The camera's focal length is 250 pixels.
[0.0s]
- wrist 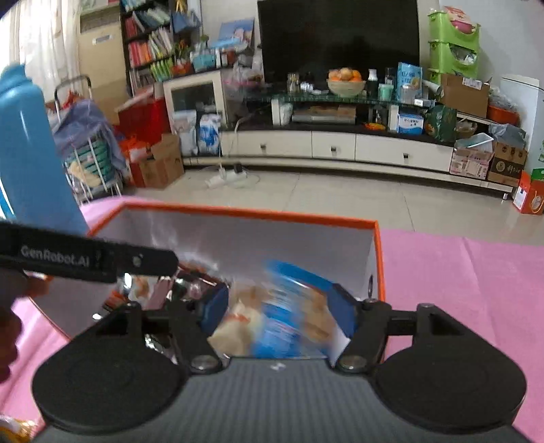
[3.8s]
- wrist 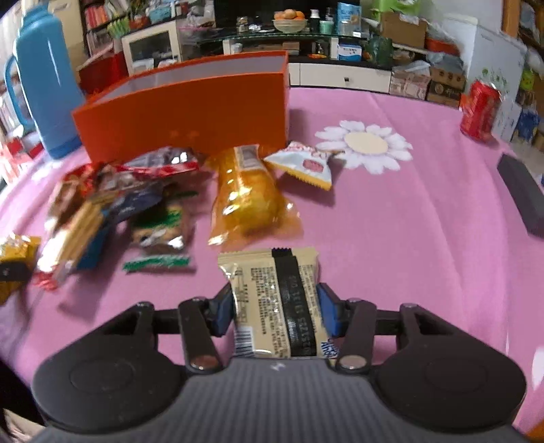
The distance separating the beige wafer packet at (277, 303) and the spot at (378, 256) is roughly 10 cm.
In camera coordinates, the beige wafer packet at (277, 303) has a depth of 12 cm.
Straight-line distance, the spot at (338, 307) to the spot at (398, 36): 174 cm.
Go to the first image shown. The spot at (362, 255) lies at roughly 21 cm from the camera.
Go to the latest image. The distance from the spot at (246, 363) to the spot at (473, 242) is 23 cm.
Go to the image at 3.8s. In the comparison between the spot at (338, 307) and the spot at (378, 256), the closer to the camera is the spot at (338, 307).
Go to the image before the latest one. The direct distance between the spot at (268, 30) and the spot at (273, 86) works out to 40 cm.
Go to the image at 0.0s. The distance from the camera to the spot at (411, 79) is 106 cm.
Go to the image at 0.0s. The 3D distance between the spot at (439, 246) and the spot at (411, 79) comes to 120 cm.
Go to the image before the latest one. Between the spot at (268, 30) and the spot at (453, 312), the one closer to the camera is the spot at (453, 312).
